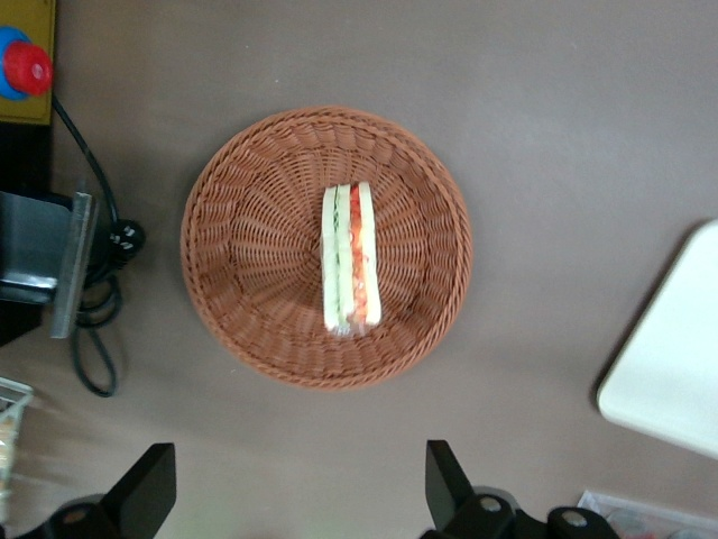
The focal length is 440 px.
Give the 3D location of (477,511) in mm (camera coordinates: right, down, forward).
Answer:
(27, 56, 102)

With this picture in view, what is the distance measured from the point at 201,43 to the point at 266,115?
9.0 centimetres

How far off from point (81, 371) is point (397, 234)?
0.412 m

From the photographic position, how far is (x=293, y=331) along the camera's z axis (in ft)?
1.641

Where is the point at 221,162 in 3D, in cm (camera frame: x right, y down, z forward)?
(-13.2, -10.6, 40.8)

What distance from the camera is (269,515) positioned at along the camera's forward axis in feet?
1.925

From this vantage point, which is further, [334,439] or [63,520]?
[334,439]

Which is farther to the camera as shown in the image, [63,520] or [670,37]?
[670,37]

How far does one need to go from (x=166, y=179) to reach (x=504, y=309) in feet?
1.313

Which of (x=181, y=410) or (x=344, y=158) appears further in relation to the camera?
(x=181, y=410)

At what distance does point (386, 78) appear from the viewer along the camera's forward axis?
0.432 metres

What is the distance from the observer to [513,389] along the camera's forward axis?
533 mm

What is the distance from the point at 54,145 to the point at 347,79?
0.311 meters

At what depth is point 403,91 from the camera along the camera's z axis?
0.436 meters

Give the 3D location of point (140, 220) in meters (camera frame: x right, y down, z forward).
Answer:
(-0.241, -0.059, 0.472)

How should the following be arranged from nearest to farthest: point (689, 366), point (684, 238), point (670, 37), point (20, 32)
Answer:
1. point (20, 32)
2. point (670, 37)
3. point (684, 238)
4. point (689, 366)

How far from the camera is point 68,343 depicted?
20.21 inches

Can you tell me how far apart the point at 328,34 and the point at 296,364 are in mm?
340

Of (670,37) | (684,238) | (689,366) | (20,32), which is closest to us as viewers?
(20,32)

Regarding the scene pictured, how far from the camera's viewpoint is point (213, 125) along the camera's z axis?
444 mm

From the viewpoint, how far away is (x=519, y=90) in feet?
1.431

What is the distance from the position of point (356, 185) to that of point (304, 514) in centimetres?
44.7

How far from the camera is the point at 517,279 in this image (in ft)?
1.616
